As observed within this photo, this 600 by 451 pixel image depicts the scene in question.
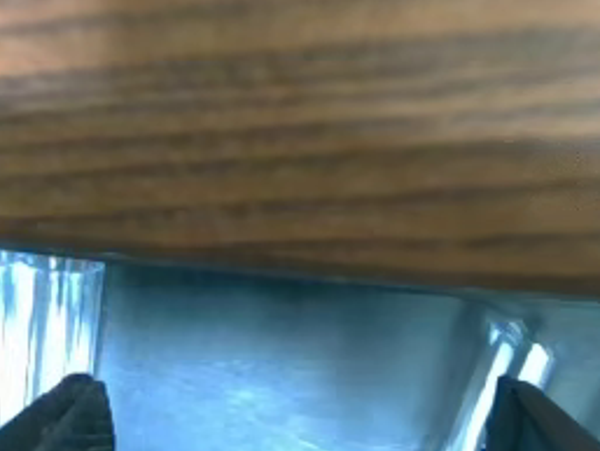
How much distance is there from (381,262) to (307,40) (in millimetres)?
50

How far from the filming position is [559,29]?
0.16 m

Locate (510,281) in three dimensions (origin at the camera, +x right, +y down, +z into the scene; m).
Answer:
(0.045, 0.012, 0.164)

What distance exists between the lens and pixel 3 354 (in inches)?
6.66

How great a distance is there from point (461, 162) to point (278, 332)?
5.4cm

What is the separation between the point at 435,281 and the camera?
16.4cm

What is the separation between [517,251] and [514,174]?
16mm

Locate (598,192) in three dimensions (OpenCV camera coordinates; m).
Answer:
(0.063, -0.007, 0.161)

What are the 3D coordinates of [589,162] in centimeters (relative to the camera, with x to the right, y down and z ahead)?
(6.1, -1.3, 16.0)

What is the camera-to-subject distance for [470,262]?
0.16 metres

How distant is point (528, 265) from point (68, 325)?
0.331 feet

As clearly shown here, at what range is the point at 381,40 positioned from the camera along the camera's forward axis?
0.523ft

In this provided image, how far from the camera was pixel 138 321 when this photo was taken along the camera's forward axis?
169mm

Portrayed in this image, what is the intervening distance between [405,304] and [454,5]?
0.210ft

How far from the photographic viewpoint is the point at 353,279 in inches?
6.37

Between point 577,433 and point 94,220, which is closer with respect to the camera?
point 577,433

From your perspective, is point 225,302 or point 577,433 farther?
point 225,302

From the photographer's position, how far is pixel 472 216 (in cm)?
16.3

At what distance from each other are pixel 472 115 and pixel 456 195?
0.056 ft

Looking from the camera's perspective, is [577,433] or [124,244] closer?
[577,433]

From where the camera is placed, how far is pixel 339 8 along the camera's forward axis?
15.9 cm
